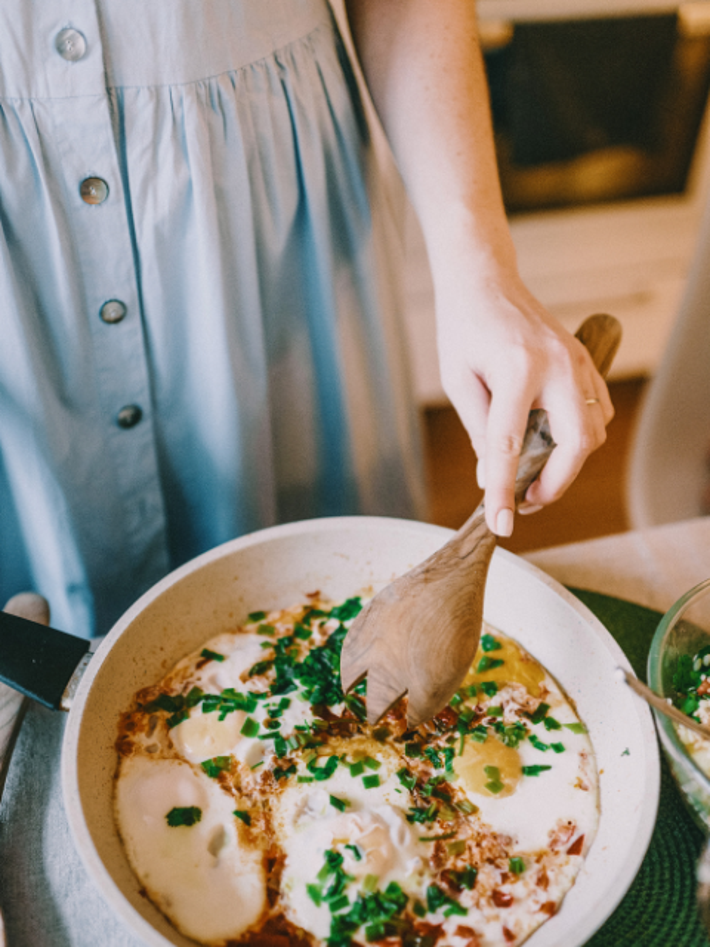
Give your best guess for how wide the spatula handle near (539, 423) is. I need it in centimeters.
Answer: 1.8
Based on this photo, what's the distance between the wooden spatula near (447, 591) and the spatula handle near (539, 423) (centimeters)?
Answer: 9.9
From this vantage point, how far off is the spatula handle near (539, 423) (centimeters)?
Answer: 53.2
